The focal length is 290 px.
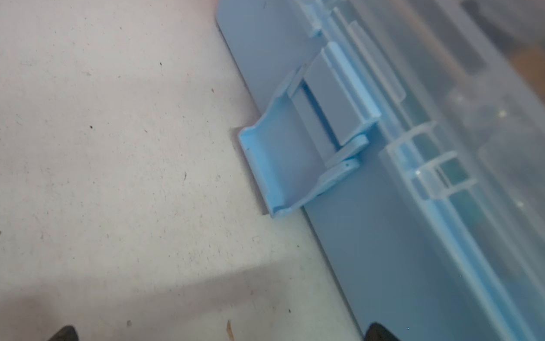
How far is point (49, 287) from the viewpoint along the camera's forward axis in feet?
0.329

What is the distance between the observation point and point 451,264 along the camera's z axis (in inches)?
3.88

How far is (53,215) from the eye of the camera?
0.112 metres

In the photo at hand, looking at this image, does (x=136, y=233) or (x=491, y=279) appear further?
(x=136, y=233)

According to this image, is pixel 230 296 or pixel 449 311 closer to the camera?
pixel 449 311

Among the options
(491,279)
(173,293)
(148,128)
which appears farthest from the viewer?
(148,128)

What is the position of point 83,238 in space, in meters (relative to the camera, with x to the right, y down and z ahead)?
(-0.083, 0.028, 0.113)

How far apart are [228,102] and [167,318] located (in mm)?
117

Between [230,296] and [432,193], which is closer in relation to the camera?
[432,193]

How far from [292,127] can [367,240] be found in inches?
2.24

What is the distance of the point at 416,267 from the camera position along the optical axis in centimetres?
11.4

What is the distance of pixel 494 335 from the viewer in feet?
0.305

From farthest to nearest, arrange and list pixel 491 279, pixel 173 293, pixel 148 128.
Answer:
pixel 148 128
pixel 173 293
pixel 491 279

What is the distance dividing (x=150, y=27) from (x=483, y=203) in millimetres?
188

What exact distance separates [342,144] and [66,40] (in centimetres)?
16.0

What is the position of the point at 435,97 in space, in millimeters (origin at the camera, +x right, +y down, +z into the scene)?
(51, -22, 107)

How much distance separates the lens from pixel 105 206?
0.123m

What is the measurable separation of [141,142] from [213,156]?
40mm

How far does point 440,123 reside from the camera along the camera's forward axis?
0.106 m

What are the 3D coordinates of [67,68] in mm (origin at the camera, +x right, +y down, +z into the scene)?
(-113, -53, 144)

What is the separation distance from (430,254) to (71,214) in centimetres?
14.1

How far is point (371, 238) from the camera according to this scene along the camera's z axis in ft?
0.424

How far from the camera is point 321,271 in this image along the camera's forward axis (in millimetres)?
155
